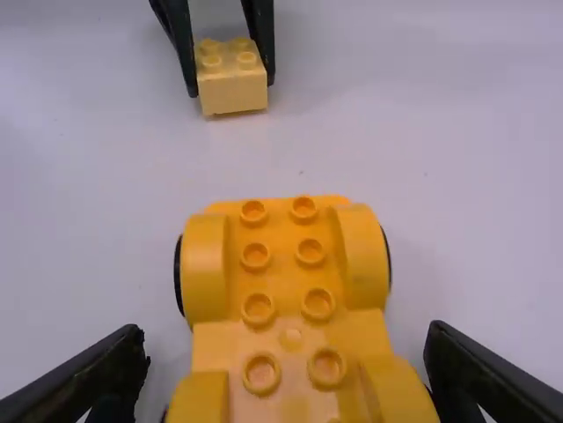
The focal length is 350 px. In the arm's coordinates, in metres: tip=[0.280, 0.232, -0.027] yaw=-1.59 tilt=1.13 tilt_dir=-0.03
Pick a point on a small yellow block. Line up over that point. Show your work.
Small yellow block: pixel (231, 70)
Spot straight below the gripper: (285, 342)
Gap right in the image ≈ -0.023 m
Gap up in the image ≈ 0.121 m
Image right, in the arm's axes = (cos(yaw), sin(yaw)) = (cos(-1.59), sin(-1.59)) = (-0.019, -1.000)
Image up, in the arm's axes = (-sin(yaw), cos(yaw)) = (1.000, -0.019)
Move = gap right × image right + gap up × image up = -0.023 × (-0.019, -1.000) + 0.121 × (1.000, -0.019) = (0.121, 0.021) m
Target = tip + move = (0.280, 0.232) + (0.121, 0.021) = (0.401, 0.253) m
Length of the move = √(0.121² + 0.021²) = 0.123 m
Already lined up (within 0.02 m)? 0.123 ≥ 0.02, so no
